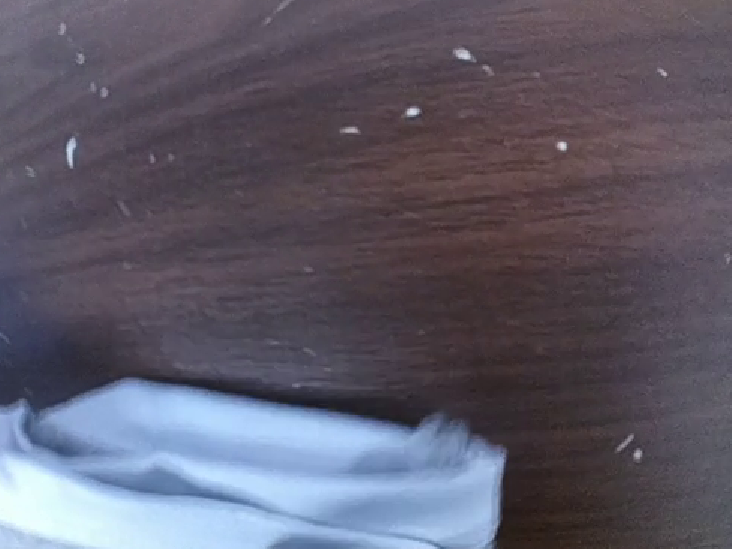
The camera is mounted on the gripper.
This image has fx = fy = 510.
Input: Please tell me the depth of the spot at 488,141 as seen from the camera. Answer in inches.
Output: 3.7 in
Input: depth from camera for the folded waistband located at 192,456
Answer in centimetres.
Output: 9.8 cm
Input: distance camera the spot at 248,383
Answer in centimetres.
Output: 10.2 cm
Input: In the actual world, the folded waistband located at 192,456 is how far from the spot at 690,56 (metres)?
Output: 0.134 m
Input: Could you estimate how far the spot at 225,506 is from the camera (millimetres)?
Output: 95 mm
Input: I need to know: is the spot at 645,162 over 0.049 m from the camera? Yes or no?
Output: yes
